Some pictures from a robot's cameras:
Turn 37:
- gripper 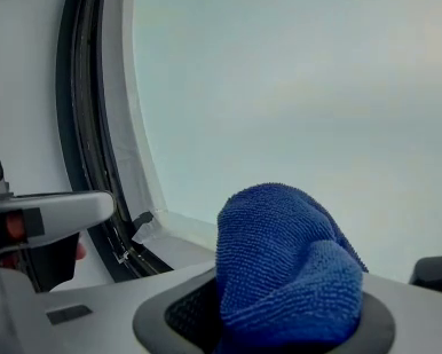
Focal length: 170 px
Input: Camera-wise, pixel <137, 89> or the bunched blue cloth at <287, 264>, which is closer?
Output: The bunched blue cloth at <287, 264>
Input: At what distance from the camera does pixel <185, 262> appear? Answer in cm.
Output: 25.0 centimetres
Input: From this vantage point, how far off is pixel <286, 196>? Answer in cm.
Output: 9.2 centimetres
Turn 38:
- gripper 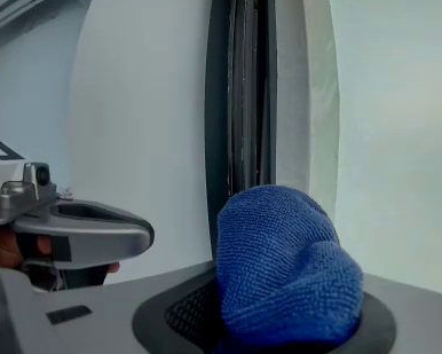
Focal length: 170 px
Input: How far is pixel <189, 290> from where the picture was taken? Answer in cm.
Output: 6.9 centimetres
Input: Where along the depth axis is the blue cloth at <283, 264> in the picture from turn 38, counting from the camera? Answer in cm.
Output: 7.1 centimetres
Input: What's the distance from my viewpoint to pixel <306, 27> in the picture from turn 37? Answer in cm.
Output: 10.1 centimetres
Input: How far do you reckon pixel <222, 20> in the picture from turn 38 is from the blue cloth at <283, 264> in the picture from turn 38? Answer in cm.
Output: 30.1 centimetres
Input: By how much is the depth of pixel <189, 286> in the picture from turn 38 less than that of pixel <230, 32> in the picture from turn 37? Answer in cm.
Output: 7.0 centimetres
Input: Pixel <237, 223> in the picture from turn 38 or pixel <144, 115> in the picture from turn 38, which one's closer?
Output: Pixel <237, 223> in the picture from turn 38
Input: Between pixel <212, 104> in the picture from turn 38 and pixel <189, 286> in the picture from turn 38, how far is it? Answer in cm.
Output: 21.1 centimetres
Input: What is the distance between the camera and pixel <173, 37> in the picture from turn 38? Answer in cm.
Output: 24.1 centimetres
